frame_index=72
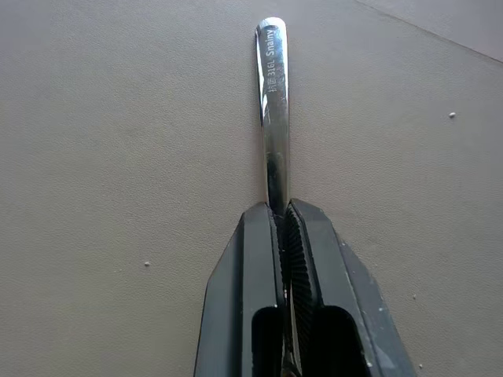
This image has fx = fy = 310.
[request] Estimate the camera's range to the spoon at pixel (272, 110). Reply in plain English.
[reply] The distance from the camera to the spoon at pixel (272, 110) comes out to 110 millimeters.
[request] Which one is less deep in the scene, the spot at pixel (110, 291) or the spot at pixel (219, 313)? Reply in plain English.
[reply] Looking at the spot at pixel (110, 291) and the spot at pixel (219, 313), the camera sits closer to the spot at pixel (219, 313).
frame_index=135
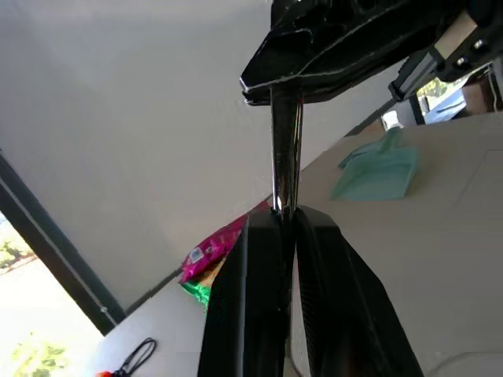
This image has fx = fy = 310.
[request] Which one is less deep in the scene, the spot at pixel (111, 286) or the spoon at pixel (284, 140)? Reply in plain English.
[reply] Of the spot at pixel (111, 286) and the spoon at pixel (284, 140), nearest the camera position is the spoon at pixel (284, 140).
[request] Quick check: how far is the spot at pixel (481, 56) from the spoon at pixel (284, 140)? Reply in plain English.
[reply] The distance of the spot at pixel (481, 56) from the spoon at pixel (284, 140) is about 67 millimeters.
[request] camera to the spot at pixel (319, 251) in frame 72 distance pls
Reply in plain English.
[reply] The distance from the camera to the spot at pixel (319, 251) in frame 72 is 71 millimeters.
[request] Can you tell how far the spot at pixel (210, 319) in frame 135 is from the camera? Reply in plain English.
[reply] The spot at pixel (210, 319) in frame 135 appears at a camera distance of 61 millimeters.
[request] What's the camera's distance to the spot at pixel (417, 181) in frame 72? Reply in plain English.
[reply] The image puts the spot at pixel (417, 181) in frame 72 at a depth of 106 millimeters.
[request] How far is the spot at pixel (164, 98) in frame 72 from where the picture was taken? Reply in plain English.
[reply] The camera sees the spot at pixel (164, 98) in frame 72 at a depth of 116 millimeters.
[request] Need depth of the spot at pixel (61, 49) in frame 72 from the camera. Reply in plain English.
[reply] The z-distance from the camera to the spot at pixel (61, 49) in frame 72 is 124 millimeters.
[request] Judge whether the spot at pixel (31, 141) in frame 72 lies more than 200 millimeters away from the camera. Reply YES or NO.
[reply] NO
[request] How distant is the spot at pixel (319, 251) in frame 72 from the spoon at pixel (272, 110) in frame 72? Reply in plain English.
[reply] The segment joining the spoon at pixel (272, 110) in frame 72 and the spot at pixel (319, 251) in frame 72 has a length of 59 millimeters.
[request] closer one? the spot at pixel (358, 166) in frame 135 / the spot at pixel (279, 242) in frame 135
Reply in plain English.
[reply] Of the spot at pixel (279, 242) in frame 135 and the spot at pixel (358, 166) in frame 135, the one nearer the lens is the spot at pixel (279, 242) in frame 135.
